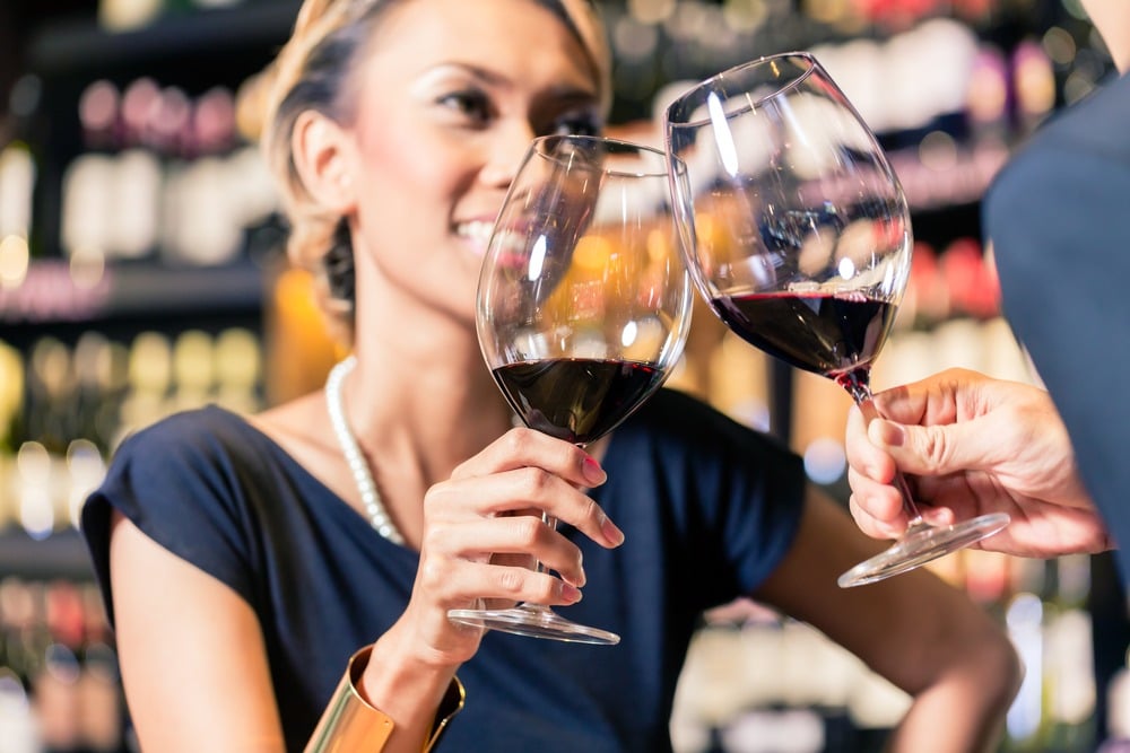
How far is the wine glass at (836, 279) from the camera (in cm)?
70.2
